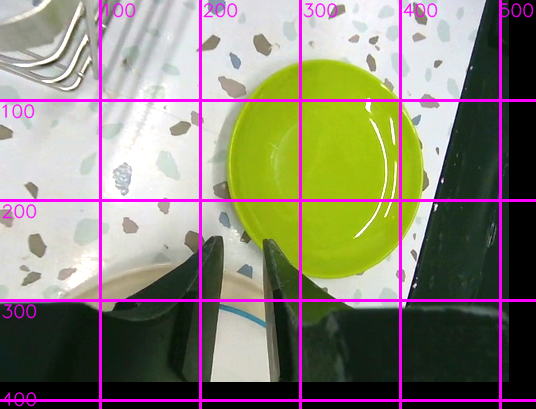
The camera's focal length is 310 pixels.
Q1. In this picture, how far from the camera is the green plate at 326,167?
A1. 0.229 meters

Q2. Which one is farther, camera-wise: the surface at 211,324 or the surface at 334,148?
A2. the surface at 334,148

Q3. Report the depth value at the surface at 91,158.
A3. 0.188 meters

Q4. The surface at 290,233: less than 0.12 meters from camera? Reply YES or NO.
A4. NO

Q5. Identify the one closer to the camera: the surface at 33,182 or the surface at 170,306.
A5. the surface at 170,306

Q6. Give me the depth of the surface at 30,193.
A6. 0.178 meters

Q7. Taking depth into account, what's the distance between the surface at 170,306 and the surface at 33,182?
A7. 0.158 meters

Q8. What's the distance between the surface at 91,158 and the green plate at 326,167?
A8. 0.157 meters

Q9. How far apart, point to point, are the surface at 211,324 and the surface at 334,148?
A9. 0.160 meters

